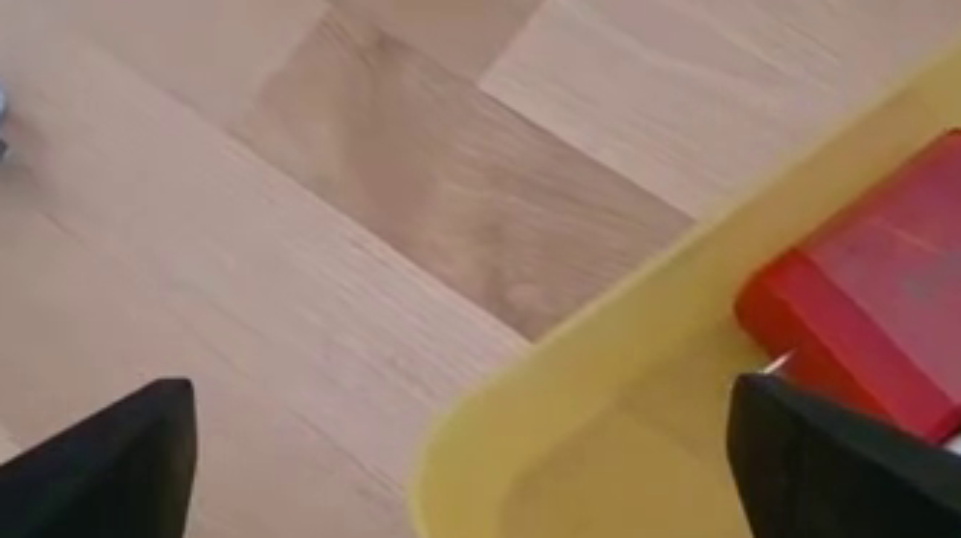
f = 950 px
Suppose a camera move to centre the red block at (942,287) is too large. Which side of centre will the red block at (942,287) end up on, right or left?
left

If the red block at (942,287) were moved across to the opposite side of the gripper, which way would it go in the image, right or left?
left

